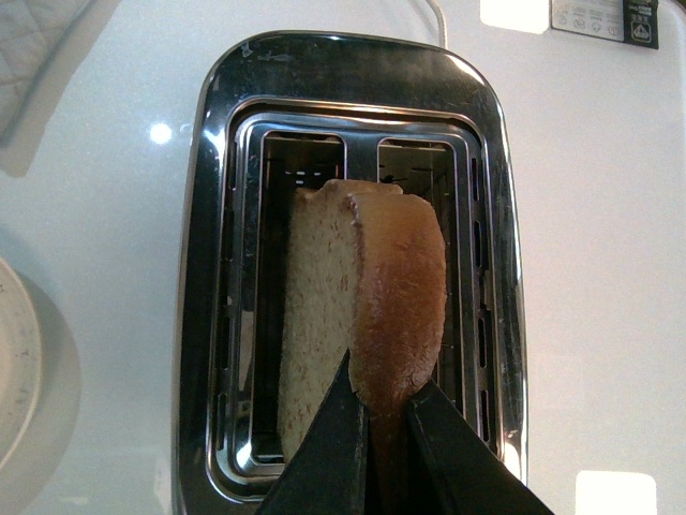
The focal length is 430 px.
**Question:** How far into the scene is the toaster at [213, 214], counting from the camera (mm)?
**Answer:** Roughly 187 millimeters.

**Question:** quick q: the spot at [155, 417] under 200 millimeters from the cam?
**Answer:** No.

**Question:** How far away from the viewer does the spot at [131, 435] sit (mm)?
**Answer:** Roughly 333 millimeters.

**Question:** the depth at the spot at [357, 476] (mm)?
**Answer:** Roughly 62 millimeters.

